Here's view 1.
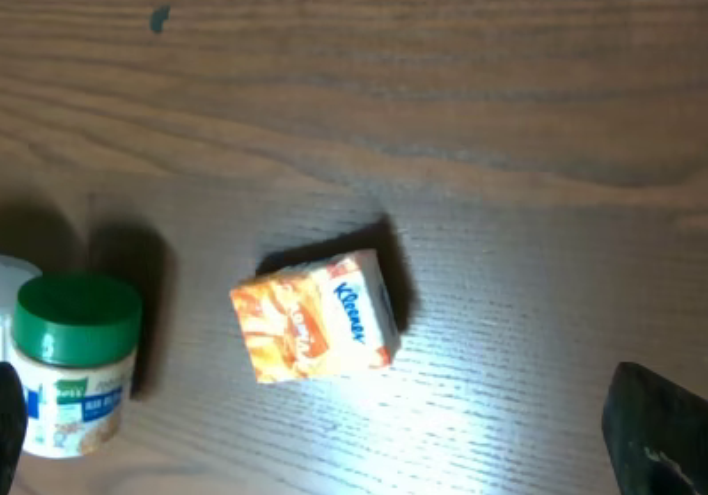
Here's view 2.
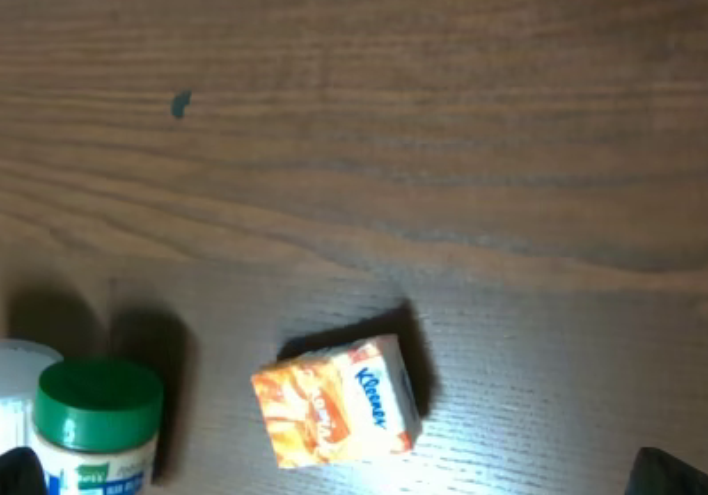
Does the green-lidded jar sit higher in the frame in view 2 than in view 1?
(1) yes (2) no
(2)
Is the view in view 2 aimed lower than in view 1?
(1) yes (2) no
(2)
